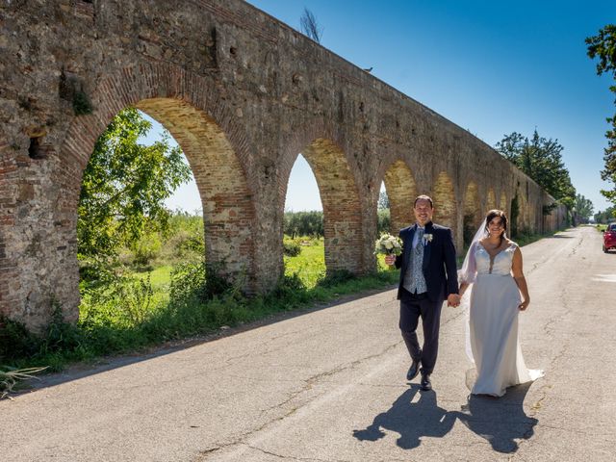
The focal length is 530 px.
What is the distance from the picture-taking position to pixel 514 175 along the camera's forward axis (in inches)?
1502

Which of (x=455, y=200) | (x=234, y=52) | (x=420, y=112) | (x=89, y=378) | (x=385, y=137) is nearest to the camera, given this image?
(x=89, y=378)

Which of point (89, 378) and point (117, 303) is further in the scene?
point (117, 303)

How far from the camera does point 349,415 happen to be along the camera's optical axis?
4.12m

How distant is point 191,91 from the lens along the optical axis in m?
8.35

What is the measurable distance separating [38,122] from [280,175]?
5.20m

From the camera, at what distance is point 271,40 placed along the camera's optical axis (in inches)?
413

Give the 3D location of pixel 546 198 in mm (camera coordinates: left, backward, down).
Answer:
(-26509, -59188, -3588)

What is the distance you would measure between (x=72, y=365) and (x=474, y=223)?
24.4 meters

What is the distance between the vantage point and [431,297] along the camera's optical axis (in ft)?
15.8

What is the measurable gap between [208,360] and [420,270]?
2642mm

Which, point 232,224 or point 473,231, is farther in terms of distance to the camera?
point 473,231

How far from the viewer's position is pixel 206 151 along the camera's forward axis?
31.2 feet

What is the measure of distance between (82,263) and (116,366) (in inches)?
263

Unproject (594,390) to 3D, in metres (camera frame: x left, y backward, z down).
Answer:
(-2.48, -4.61, 1.38)

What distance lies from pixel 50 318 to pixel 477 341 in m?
4.83

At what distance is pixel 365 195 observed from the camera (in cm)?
1411

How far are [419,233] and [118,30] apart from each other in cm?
505

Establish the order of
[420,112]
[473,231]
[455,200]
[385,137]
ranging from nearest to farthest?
[385,137]
[420,112]
[455,200]
[473,231]

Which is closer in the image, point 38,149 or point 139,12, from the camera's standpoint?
point 38,149

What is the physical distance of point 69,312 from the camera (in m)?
6.57

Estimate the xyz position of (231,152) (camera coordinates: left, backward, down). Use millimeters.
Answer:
(1352, -9398, -1386)

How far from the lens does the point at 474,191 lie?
2664 centimetres
